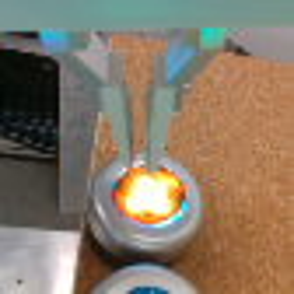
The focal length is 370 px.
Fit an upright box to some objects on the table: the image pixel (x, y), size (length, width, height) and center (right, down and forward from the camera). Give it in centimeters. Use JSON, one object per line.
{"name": "silver round tin", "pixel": [134, 243], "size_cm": [6.5, 5.8, 4.1], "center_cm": [-0.2, 4.3, 22.3]}

